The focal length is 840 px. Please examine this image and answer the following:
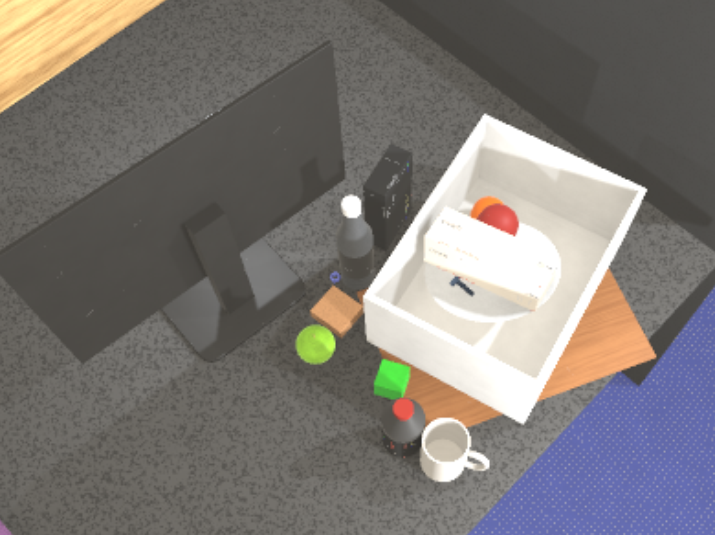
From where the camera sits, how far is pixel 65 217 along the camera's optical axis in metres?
1.06

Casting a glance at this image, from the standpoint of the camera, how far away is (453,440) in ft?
4.37

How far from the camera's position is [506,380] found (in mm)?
1243

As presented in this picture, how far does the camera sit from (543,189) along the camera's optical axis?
1.50m

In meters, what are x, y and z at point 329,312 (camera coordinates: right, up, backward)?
(-0.048, -0.077, -1.439)

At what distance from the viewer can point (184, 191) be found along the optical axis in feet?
3.89

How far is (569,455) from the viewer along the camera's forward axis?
215.4cm

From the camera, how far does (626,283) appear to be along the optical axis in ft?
4.82

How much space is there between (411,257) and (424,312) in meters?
0.11

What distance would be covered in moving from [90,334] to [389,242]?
531mm

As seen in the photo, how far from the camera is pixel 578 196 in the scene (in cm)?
145.9

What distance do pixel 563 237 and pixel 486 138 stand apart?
0.750 feet

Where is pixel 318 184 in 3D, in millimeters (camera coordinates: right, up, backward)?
(-64, 137, -1410)

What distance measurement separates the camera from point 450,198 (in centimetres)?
145.5

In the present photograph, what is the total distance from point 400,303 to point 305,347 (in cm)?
19.5

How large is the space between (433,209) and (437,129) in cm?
31.0

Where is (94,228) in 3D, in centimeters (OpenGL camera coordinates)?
(-33.7, 4.9, -111.4)
